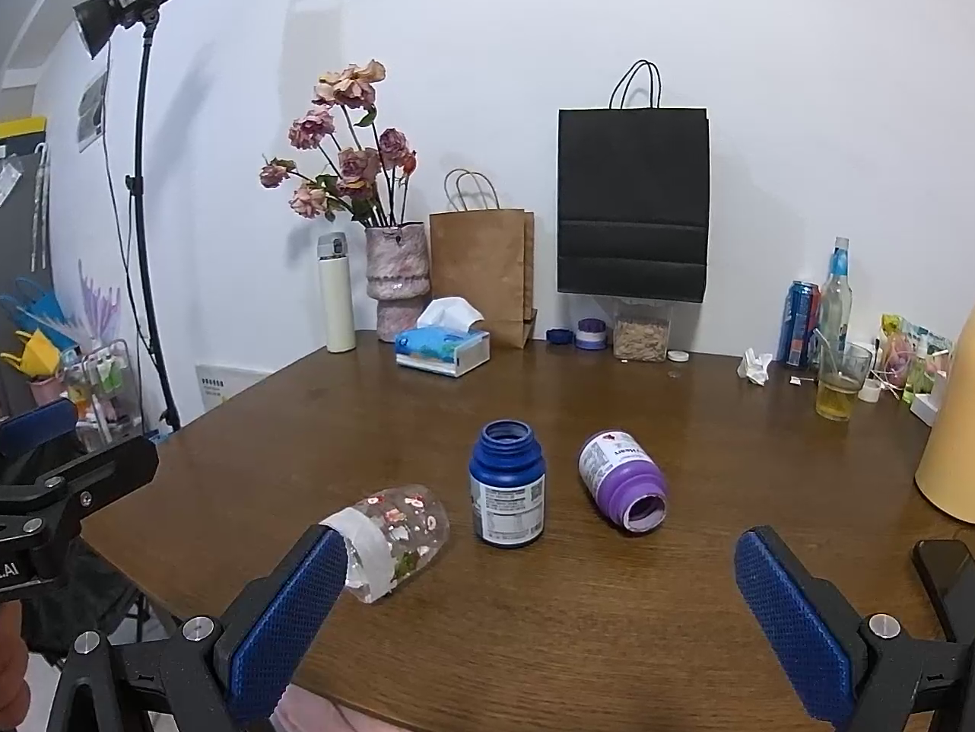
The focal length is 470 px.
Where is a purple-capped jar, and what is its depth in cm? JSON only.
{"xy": [626, 483], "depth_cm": 38.1}
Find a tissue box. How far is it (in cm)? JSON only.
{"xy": [432, 349], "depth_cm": 73.9}
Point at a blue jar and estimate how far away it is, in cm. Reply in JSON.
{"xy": [508, 459], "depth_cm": 35.7}
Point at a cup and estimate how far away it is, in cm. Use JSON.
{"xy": [842, 370], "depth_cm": 62.4}
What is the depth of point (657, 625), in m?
0.30
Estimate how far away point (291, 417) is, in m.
0.60
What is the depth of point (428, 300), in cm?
93.3
